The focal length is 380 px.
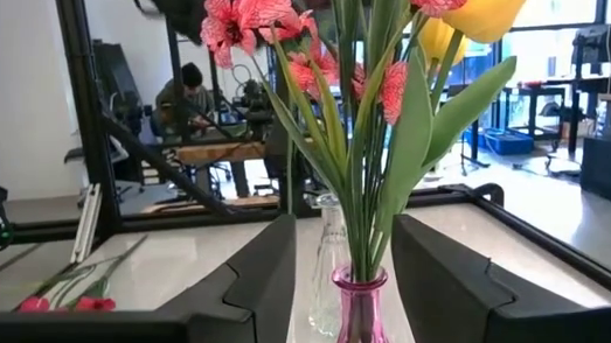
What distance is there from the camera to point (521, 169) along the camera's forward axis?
412.0 centimetres

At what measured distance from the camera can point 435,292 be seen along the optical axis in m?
0.077

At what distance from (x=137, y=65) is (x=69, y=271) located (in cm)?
389.2

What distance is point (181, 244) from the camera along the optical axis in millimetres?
703

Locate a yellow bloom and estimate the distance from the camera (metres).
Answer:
(485, 0), 0.167 metres

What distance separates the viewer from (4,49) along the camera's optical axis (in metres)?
3.720

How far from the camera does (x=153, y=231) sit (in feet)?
2.546

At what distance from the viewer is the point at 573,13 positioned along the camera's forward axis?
163.22 inches

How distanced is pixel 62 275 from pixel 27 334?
2.326 feet

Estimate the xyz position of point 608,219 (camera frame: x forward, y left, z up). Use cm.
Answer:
(274.3, -229.3, -36.7)

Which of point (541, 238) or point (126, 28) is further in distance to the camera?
point (126, 28)

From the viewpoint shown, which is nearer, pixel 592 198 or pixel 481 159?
pixel 592 198

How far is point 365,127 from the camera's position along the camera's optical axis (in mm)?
197

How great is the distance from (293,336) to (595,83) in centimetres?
438.8

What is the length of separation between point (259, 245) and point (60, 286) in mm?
638

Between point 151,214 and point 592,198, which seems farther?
point 592,198

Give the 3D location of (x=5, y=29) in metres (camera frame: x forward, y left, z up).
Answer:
(3.697, 2.872, 1.359)

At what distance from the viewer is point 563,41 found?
14.044 ft
